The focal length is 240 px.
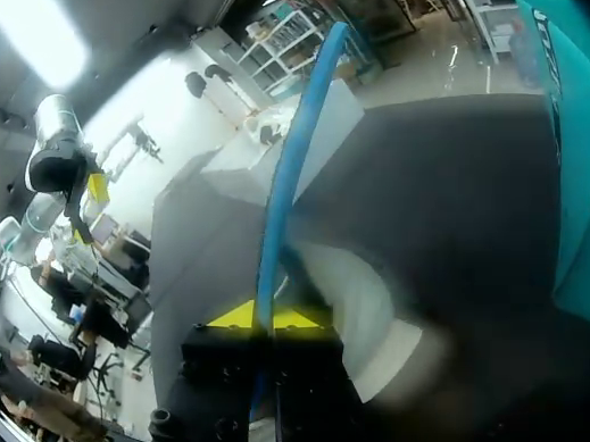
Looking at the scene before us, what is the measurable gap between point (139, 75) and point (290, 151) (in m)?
4.990

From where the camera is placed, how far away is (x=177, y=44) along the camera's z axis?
133.03 inches

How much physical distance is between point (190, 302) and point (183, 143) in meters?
4.356

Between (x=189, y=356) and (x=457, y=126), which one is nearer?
(x=189, y=356)

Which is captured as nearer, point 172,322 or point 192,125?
point 172,322

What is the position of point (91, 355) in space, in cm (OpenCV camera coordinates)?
(-229.0, 161.8, 169.1)

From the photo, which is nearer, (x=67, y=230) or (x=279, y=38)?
(x=67, y=230)

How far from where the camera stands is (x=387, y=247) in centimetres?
23.7

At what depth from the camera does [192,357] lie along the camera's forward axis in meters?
0.060

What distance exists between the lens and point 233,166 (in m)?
0.696

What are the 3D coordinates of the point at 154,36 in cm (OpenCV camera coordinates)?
(-262.4, -363.4, 303.2)

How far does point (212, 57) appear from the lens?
3.822 metres

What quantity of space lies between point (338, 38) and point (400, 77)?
3.175 metres

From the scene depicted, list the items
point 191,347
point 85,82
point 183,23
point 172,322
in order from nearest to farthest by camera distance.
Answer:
point 191,347 < point 172,322 < point 85,82 < point 183,23

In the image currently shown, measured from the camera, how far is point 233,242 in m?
0.456

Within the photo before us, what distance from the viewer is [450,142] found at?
26.0cm

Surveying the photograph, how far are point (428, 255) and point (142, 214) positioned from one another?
15.248 feet

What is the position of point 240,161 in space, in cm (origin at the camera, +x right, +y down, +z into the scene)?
(-16.4, -18.0, 70.1)

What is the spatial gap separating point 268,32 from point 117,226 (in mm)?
4235

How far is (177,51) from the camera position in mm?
3433

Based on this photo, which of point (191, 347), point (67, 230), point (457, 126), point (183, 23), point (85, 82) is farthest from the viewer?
point (183, 23)

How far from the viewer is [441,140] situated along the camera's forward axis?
27.5 cm

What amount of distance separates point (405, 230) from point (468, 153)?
0.439 feet
